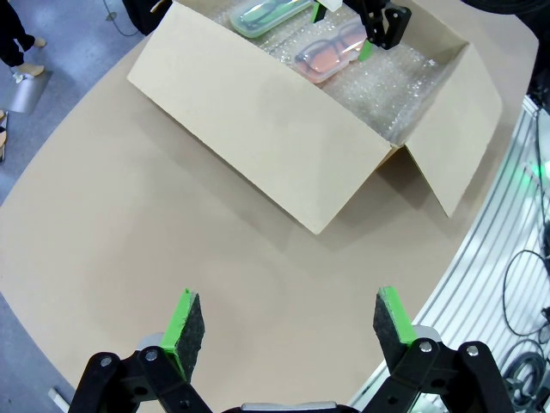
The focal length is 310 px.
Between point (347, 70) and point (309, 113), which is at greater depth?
point (347, 70)

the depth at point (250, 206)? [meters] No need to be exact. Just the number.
0.39

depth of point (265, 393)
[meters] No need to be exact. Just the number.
0.35

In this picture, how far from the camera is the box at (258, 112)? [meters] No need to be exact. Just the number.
0.34

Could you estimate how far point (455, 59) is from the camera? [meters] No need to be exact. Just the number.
0.37

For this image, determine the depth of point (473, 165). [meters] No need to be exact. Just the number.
0.35

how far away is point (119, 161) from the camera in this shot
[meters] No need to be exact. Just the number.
0.40

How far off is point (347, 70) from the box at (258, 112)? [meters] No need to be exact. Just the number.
0.19

